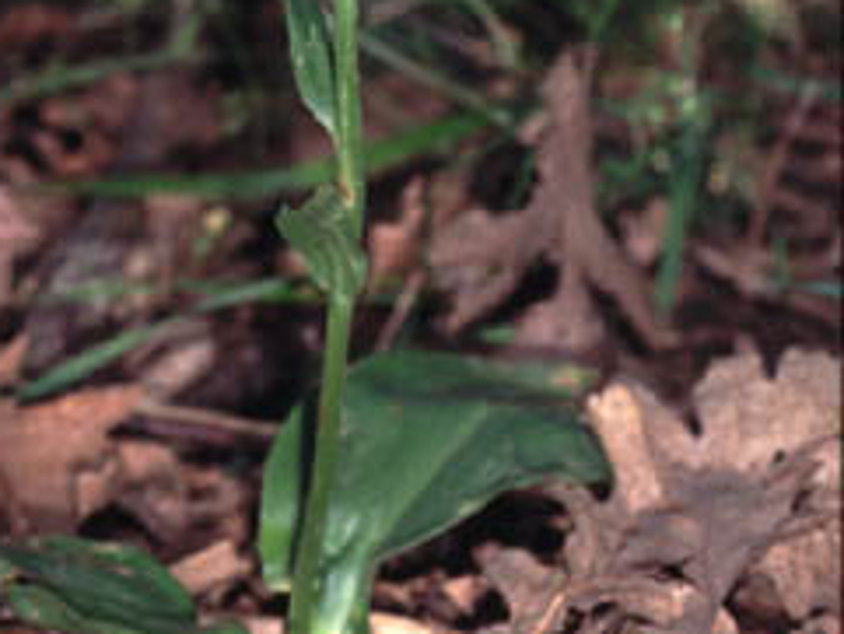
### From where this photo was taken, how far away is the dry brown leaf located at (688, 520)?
73.1 centimeters

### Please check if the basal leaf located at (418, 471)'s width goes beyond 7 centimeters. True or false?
false

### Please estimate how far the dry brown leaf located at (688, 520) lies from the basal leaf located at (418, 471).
6.7 centimeters

